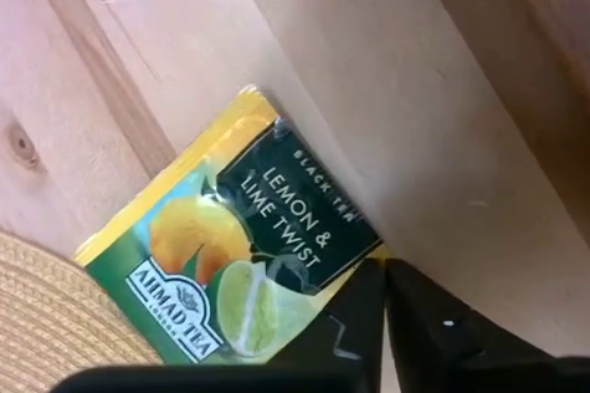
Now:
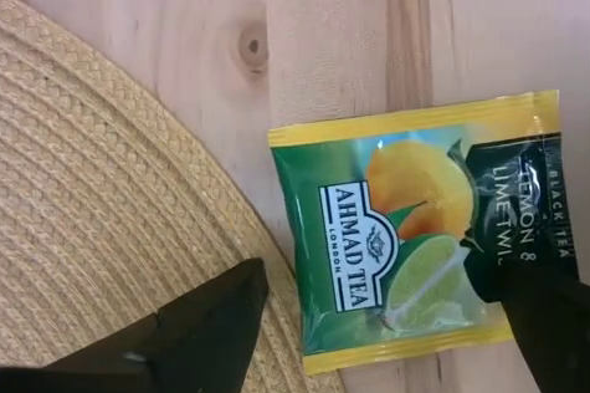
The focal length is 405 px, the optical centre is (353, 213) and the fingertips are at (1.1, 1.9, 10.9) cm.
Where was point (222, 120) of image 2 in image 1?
[36, 213]
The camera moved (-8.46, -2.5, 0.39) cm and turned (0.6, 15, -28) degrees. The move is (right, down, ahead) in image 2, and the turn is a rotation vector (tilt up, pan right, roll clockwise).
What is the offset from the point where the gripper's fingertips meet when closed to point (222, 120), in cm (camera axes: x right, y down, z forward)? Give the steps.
Same point in image 1: (36, 213)
Lens distortion: small
With the camera's turn undone = (36, 213) rotated by (-0.6, -15, 28) degrees = (-127, -5)
Parallax in x = -127 - 222 = -349 px
Pixels from centre = -127 - 353 = -480 px
Depth = (focal length * move right - pixels from centre * move ahead) / parallax = (405 * (-8.46) - (-480) * 0.39) / (-349) = (-3426.3 - (-187.2)) / (-349) = -3239.1 / (-349) = 9.3 cm
Right of the camera = (x - centre x) * depth / focal length = (222 - 353) * 9.3 / 405 = -3.0 cm
Down from the camera = (y - centre y) * depth / focal length = (120 - 213) * 9.3 / 405 = -2.1 cm
Offset = (right, down, depth) - fingertips = (-3.0, -2.1, 9.3) - (1.1, 1.9, 10.9) = (-4.1, -4.0, -1.6) cm
Would closing now pinch that exact spot? no
